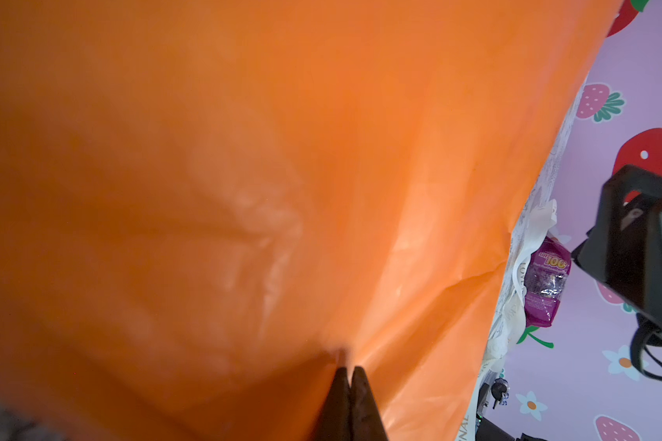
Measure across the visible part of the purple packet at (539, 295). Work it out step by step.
Real size ≈ 16.2 cm
Opposite edges: (530, 325), (557, 242)
Size in the image = √((557 - 530)² + (325 - 242)²) = 87 px
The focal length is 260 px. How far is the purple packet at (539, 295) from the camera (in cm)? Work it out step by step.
Distance = focal length · real size / size in the image = 260 · 16.2 / 87 = 48.4 cm
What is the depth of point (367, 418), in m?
0.068
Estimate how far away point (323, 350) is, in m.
0.088
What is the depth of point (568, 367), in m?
0.584
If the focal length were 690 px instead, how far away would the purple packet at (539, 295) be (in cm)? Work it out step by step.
Distance = focal length · real size / size in the image = 690 · 16.2 / 87 = 128.5 cm
